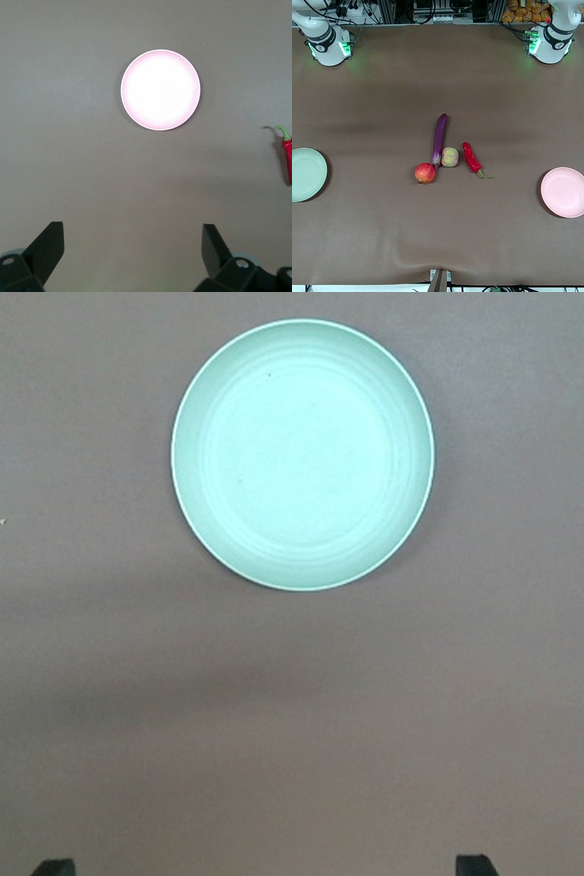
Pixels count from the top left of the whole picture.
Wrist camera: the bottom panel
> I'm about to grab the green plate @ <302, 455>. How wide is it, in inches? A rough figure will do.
approx. 9 inches
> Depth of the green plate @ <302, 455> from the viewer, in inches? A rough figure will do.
approx. 22 inches
